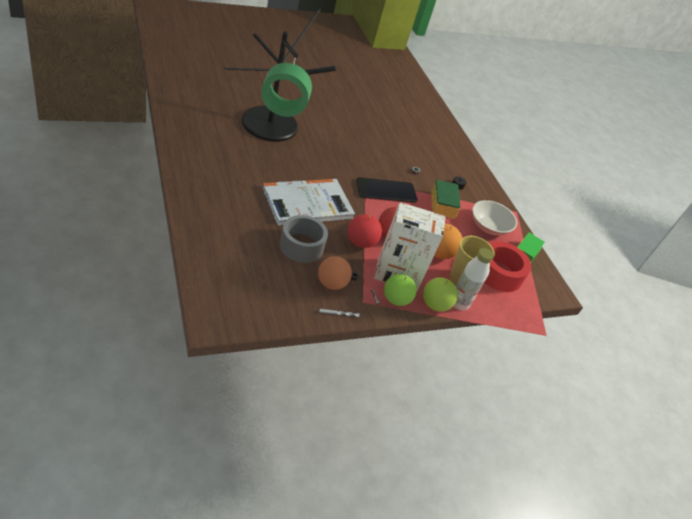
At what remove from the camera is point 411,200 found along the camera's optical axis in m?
1.517

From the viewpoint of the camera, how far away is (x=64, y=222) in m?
2.078

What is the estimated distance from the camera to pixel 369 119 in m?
1.743

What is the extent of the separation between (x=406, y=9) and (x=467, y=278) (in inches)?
43.60

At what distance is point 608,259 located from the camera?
8.596 feet

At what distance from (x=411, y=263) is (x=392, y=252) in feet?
0.152

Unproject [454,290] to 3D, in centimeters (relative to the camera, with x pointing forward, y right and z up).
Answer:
(126.1, 21.8, -6.2)

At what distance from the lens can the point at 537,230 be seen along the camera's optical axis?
2649 millimetres

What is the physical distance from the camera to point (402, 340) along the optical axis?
6.760 feet

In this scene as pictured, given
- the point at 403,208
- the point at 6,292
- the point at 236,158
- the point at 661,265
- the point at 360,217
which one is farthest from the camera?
the point at 661,265

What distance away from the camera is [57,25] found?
2.166 metres

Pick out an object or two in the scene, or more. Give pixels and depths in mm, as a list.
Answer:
- book (308, 200): 1421 mm
- phone (386, 189): 1523 mm

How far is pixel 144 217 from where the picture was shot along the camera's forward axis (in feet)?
7.144

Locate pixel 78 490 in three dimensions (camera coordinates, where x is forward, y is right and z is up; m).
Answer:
(1.503, -0.641, -0.554)

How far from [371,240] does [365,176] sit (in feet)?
0.907

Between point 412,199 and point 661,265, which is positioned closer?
point 412,199

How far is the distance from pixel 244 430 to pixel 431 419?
556 mm

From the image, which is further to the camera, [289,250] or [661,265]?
[661,265]
